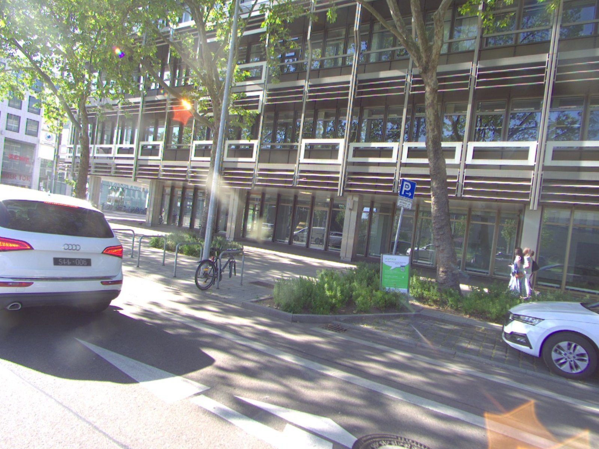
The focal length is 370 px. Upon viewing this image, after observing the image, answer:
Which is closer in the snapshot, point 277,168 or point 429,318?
point 429,318

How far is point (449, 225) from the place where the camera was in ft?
33.5

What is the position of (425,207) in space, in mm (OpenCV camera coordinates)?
(6737, -867, 19731)

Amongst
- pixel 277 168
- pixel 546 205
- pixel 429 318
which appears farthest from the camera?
pixel 277 168

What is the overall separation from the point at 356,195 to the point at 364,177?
1.90 metres

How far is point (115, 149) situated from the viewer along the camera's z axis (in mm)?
25679

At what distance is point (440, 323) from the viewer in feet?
26.3

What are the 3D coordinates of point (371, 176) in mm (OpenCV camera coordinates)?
(3184, -2023, 16276)

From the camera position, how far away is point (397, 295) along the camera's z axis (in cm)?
841

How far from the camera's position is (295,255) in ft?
60.3

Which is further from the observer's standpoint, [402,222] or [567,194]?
[402,222]

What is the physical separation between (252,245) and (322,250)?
4.20 meters

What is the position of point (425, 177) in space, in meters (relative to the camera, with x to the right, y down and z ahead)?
(5.45, -1.94, 15.99)

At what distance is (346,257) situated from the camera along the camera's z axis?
18054mm

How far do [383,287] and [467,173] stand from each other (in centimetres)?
795

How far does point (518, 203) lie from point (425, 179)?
11.7 feet

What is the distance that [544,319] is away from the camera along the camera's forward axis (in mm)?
5676

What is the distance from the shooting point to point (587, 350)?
17.5ft

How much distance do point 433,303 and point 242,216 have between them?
14671 mm

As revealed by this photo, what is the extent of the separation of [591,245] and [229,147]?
2390 centimetres

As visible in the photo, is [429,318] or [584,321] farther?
[429,318]

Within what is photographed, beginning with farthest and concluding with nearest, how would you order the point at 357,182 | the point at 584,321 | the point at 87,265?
the point at 357,182
the point at 584,321
the point at 87,265

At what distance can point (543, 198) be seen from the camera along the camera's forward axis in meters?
13.0
